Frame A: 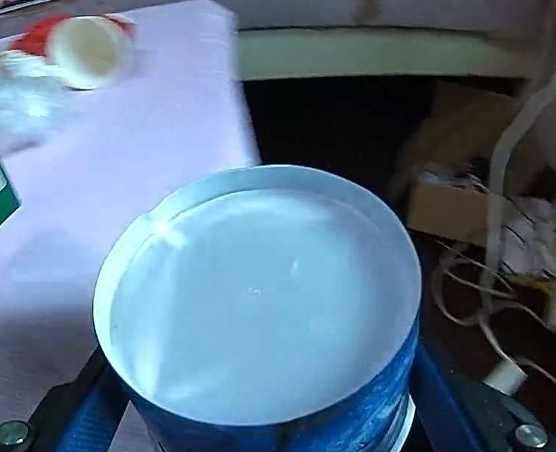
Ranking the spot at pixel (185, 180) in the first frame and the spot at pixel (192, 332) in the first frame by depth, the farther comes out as the spot at pixel (185, 180) in the first frame.
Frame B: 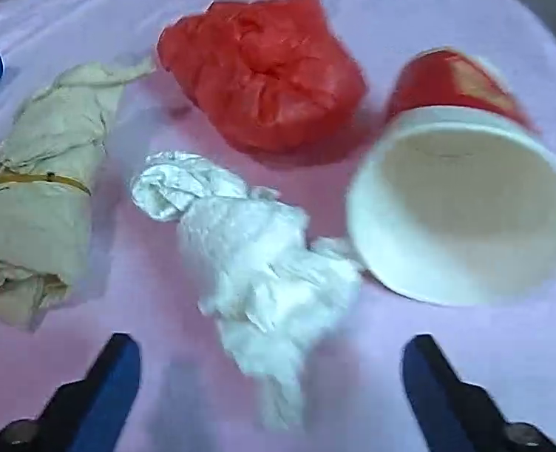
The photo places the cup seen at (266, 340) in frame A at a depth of eight centimetres.
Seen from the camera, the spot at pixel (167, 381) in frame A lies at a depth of eight centimetres.
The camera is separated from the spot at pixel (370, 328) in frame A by eight centimetres.
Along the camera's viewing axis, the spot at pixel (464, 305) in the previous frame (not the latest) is seventy-four centimetres out.
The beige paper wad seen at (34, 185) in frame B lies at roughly fifteen centimetres from the camera.
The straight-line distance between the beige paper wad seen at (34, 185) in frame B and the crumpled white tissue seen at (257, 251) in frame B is nine centimetres.
